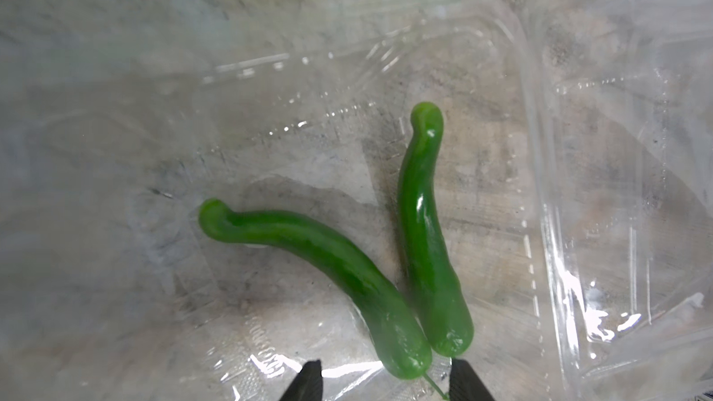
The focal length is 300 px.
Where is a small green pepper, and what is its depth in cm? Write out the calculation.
Location: (287, 230)
Edge pixels: (244, 212), (431, 352)
Size in pixels = sqrt((431 - 244)^2 + (352 - 212)^2) = 234 px
Real size ≈ 8.4 cm
Depth = focal length * real size / size in pixels = 300 * 8.4 / 234 = 10.8 cm
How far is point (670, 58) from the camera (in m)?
0.23
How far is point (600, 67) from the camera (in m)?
0.19
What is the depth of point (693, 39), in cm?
24.2
